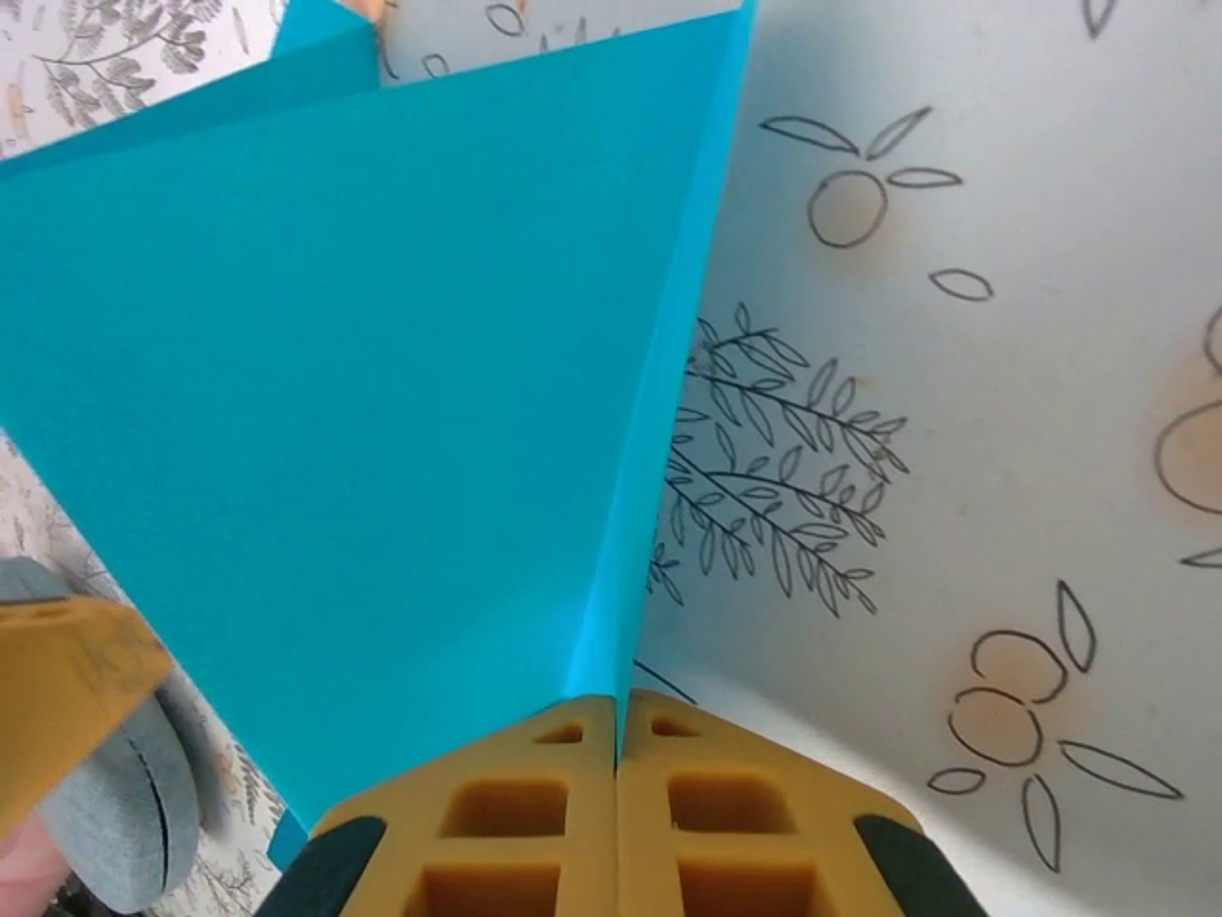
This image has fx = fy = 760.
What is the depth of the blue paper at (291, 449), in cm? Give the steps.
Real size ~ 8.0 cm
Edge pixels: (48, 484), (676, 396)
Size in pixels = sqrt((676 - 48)**2 + (484 - 396)**2) = 634 px
Depth = focal length * real size / size in pixels = 760 * 8.0 / 634 = 9.6 cm
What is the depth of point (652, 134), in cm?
8.3
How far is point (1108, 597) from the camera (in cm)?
7.3
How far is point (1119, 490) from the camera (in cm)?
7.0
